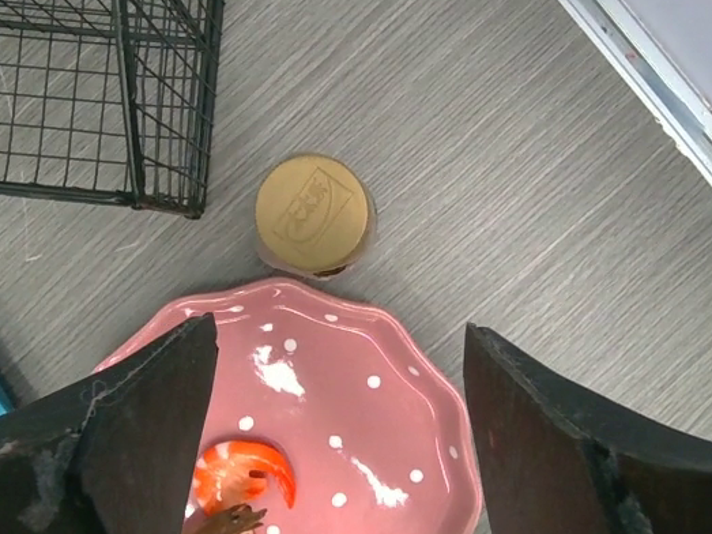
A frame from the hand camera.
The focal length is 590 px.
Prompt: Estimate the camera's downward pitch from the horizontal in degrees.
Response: around 87°

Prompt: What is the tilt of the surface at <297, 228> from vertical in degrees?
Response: around 88°

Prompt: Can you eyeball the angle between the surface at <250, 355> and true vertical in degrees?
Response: around 88°

